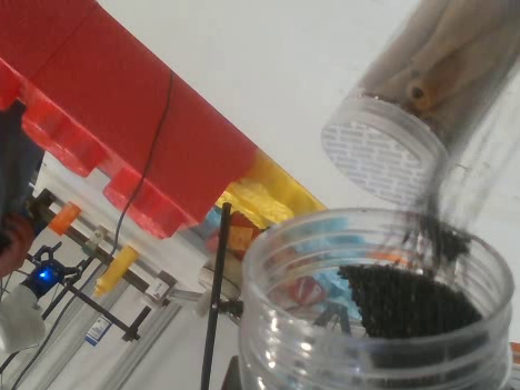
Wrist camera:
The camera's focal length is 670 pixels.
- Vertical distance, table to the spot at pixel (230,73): 0.00 metres
